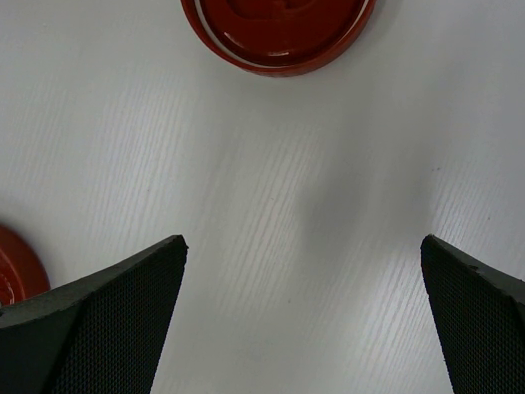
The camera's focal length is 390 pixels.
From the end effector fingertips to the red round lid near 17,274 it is 22.6cm.
